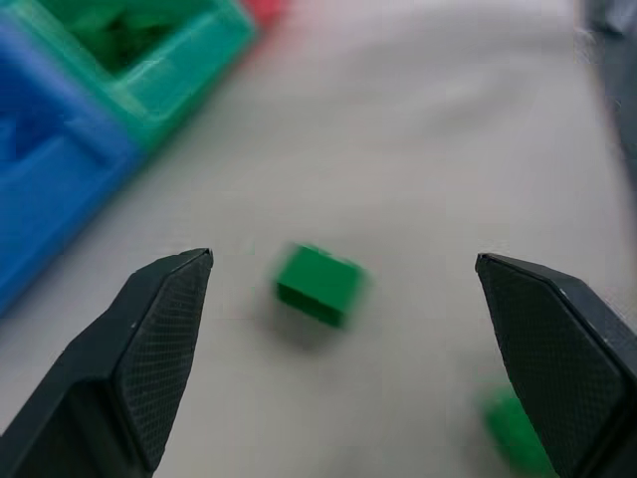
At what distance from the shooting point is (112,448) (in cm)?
6.0

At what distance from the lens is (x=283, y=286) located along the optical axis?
0.149 metres

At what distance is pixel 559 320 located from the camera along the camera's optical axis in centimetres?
6.9

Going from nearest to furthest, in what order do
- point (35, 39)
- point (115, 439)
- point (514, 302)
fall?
point (115, 439) < point (514, 302) < point (35, 39)

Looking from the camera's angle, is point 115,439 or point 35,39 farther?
point 35,39

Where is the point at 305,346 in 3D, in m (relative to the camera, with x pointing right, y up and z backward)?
(-0.005, -0.039, -0.144)

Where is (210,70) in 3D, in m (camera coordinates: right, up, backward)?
(-0.060, 0.095, -0.218)

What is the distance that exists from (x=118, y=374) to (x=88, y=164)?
0.130m

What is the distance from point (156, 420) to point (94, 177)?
0.124 metres

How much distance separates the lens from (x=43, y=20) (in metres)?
0.164

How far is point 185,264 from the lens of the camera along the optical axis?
0.084 m

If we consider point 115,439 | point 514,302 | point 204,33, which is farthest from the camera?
point 204,33

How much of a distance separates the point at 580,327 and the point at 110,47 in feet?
0.935

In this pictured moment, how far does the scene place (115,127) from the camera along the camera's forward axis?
0.170m

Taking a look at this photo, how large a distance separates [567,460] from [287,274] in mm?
103

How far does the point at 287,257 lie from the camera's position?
16.6 cm

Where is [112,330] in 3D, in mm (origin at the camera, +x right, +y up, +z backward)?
(-33, -14, -63)

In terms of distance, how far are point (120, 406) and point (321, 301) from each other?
0.300 ft

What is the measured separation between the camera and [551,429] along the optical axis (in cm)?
7.0

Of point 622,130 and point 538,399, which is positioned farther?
point 622,130

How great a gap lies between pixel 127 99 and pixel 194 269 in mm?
129

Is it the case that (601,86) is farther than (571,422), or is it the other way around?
(601,86)

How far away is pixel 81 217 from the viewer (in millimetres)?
152
